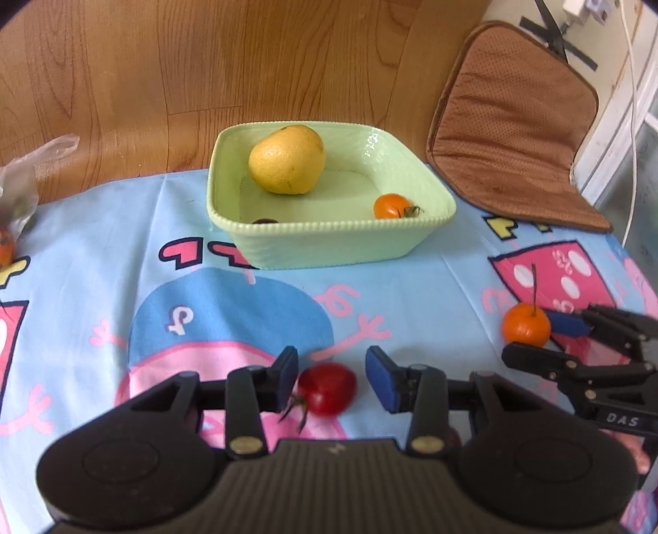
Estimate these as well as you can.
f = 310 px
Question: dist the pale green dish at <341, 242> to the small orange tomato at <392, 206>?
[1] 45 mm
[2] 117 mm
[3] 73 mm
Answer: [3] 73 mm

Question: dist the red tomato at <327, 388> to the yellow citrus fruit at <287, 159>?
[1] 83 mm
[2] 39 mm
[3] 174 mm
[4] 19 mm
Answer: [3] 174 mm

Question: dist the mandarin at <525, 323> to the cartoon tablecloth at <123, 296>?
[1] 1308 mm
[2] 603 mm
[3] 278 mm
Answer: [3] 278 mm

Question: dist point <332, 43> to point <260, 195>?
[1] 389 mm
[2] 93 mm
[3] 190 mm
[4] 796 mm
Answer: [3] 190 mm

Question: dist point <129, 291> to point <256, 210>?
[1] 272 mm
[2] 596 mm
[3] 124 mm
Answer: [3] 124 mm

